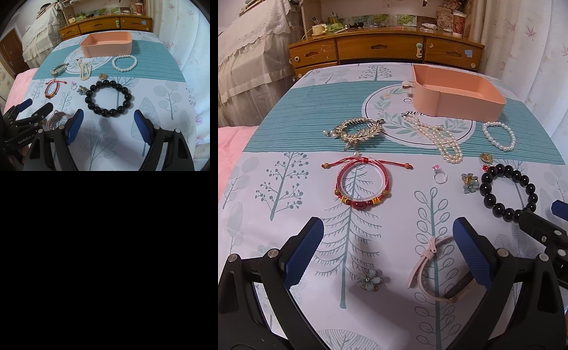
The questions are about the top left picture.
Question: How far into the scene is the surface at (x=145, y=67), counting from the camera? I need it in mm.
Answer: Roughly 204 millimetres from the viewpoint.

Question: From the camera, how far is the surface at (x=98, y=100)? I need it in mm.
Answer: Maybe 173 millimetres.

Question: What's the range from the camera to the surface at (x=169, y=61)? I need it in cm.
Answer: The surface at (x=169, y=61) sits about 20.8 centimetres away.

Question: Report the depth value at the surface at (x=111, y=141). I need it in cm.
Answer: Roughly 12.5 centimetres from the viewpoint.

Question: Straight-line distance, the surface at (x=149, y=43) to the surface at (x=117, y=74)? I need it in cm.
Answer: Best guess: 24.5 centimetres.

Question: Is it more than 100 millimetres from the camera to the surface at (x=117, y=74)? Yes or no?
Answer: Yes

